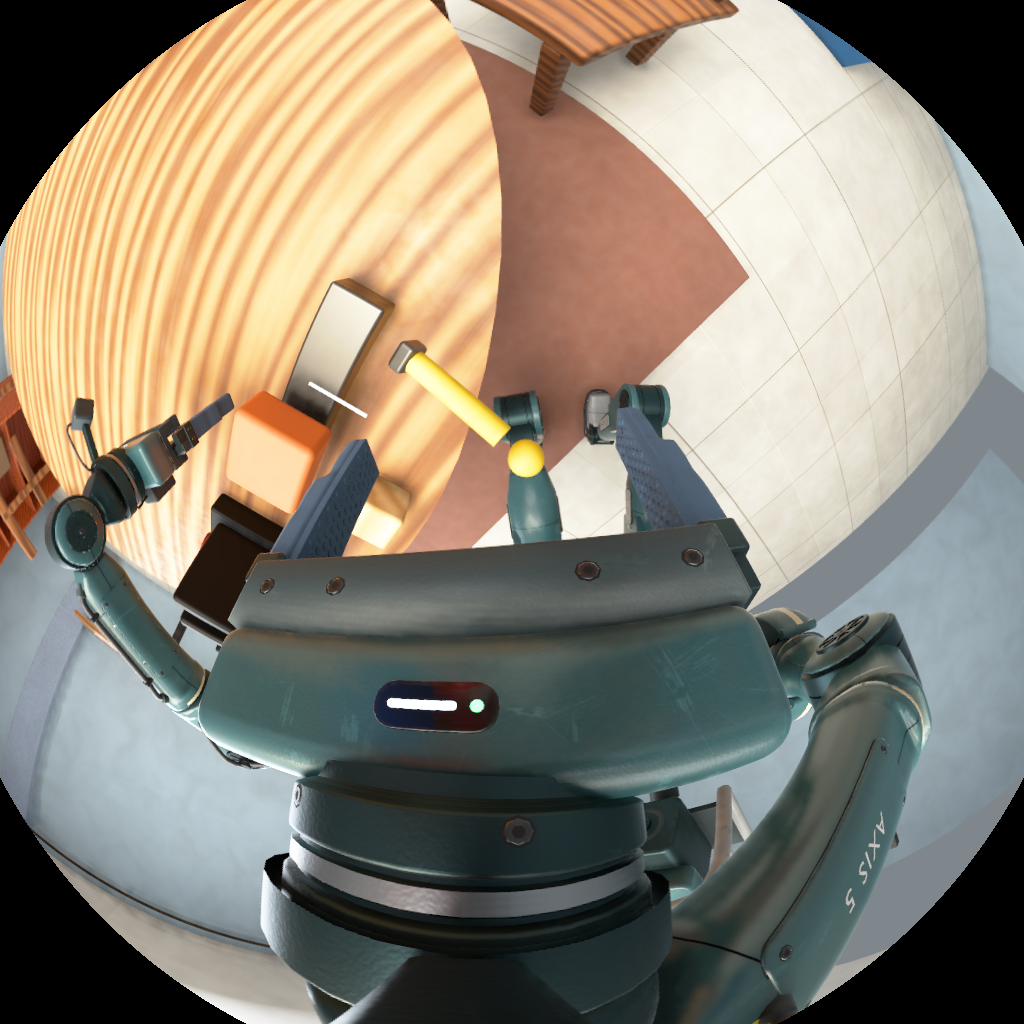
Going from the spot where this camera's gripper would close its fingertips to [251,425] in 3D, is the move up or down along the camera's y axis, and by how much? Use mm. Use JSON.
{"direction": "up", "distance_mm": 42}

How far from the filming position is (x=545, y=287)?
89.3 cm

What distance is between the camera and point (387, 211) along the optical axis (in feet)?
0.706

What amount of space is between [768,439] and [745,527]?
0.561m

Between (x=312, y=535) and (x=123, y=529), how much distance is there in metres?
0.965

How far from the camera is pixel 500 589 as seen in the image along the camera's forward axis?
60 millimetres

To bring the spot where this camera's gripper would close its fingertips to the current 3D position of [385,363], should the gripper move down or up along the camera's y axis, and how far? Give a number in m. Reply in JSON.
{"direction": "up", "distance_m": 0.120}

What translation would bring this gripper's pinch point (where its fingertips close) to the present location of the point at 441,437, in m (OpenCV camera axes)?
(-0.070, -0.052, 0.230)

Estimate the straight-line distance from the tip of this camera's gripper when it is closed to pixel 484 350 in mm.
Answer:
210

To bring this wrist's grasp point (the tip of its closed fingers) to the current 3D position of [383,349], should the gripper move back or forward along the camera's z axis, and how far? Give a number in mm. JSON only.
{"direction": "forward", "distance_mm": 159}

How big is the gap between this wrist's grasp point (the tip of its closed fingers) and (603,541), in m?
0.095

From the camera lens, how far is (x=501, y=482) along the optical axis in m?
1.378

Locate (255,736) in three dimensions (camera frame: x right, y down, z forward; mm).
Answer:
(-44, 38, 39)

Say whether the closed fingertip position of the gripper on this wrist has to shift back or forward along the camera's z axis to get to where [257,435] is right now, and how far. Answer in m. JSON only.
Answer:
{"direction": "forward", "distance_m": 0.089}

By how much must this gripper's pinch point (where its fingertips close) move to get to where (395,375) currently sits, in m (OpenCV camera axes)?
(-0.111, -0.110, 0.179)

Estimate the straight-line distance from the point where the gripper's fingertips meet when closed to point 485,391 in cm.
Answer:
104.7

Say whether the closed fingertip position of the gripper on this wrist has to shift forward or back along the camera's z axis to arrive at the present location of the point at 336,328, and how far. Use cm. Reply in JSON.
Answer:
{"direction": "forward", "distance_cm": 10.4}

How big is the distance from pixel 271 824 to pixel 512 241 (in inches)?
154.25

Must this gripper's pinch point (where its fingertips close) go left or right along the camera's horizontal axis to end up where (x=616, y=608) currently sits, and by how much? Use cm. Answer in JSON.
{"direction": "right", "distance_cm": 2.7}

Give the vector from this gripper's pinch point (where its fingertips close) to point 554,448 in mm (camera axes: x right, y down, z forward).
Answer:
(168, -206, 1129)
